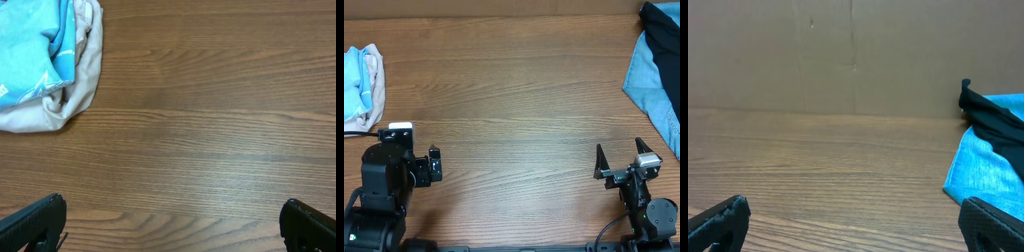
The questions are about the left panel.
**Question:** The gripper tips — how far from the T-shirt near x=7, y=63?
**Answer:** 0.331 m

